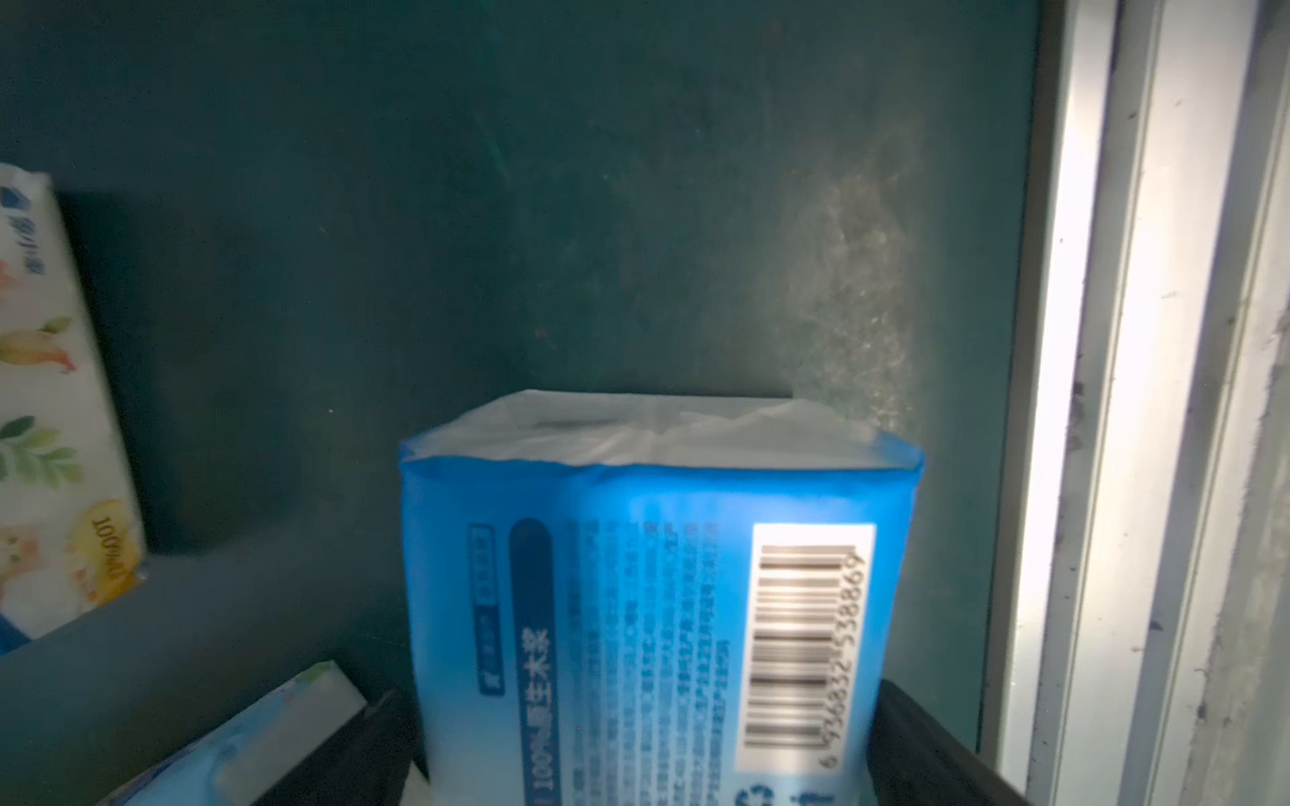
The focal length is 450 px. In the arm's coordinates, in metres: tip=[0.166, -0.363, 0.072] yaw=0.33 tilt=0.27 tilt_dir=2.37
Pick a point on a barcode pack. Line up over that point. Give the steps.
Barcode pack: at (652, 552)
Spot straight below the gripper: (638, 680)
Error right in the image ≈ 0.005 m
Error up in the image ≈ 0.035 m
Image right, in the arm's axes = (cos(yaw), sin(yaw)) = (cos(0.33), sin(0.33)) = (0.946, 0.324)
Image up, in the arm's axes = (-sin(yaw), cos(yaw)) = (-0.324, 0.946)
Move = error right × image right + error up × image up = 0.005 × (0.946, 0.324) + 0.035 × (-0.324, 0.946) = (-0.007, 0.035) m
Target = tip + move = (0.166, -0.363) + (-0.007, 0.035) = (0.159, -0.328) m
Distance to move = √((-0.007)² + 0.035²) = 0.036 m
Lined up before the move (within 0.02 m)? 0.036 ≥ 0.02, so no
